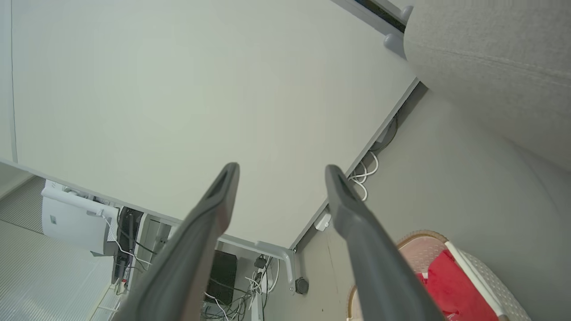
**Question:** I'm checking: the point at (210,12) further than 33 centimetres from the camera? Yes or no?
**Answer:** yes

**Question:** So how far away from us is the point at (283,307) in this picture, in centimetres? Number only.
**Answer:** 105.3

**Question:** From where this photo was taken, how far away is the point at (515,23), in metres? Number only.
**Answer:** 0.179

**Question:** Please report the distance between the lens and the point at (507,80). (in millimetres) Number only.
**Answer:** 196

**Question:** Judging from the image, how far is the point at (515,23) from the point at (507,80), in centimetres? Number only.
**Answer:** 5.0

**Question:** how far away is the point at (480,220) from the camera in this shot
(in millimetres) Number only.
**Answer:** 450

